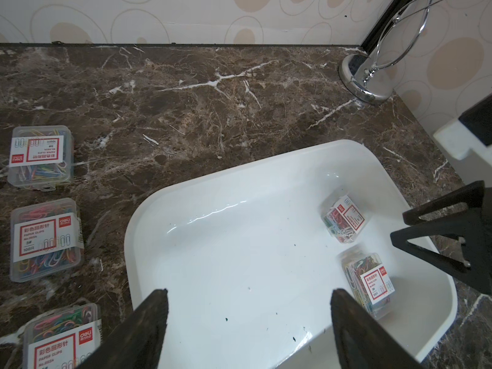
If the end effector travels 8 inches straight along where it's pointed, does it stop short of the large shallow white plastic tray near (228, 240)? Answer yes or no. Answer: no
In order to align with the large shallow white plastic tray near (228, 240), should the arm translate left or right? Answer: I'm going with left.
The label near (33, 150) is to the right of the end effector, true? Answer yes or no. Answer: no
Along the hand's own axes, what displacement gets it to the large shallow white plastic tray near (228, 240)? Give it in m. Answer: It's 0.025 metres left, 0.098 metres down and 0.151 metres forward.
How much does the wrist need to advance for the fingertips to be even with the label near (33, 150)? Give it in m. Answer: The label near (33, 150): 0.162 metres.
